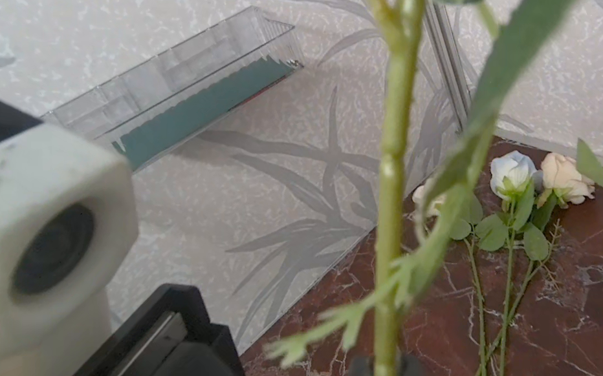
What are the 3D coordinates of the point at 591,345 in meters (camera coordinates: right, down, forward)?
(0.323, 0.164, 0.461)

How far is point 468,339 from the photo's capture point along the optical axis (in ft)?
1.78

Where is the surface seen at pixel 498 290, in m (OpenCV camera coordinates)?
(0.263, 0.127, 0.565)

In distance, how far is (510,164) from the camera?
60.9cm

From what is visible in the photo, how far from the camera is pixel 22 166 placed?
0.295 feet

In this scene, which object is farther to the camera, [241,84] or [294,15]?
[294,15]

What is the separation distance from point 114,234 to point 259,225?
648 mm

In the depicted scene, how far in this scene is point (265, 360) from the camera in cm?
68.7

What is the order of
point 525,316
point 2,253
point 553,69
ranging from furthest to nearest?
point 553,69 → point 525,316 → point 2,253

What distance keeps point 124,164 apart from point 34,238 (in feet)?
0.07

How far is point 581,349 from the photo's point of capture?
18.27 inches

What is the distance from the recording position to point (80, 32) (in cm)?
56.1

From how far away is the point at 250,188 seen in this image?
2.377ft

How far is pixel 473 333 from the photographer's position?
54.4cm

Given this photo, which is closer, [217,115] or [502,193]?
[217,115]

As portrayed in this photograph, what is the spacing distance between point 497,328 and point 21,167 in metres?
0.56

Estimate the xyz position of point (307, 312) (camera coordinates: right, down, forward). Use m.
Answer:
(0.017, 0.176, 0.713)

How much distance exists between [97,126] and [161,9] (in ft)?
0.53

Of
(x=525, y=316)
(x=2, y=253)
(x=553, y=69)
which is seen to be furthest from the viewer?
(x=553, y=69)

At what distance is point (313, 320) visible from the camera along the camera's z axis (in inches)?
27.42

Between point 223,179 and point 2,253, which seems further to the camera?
point 223,179

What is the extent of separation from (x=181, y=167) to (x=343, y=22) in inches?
12.95
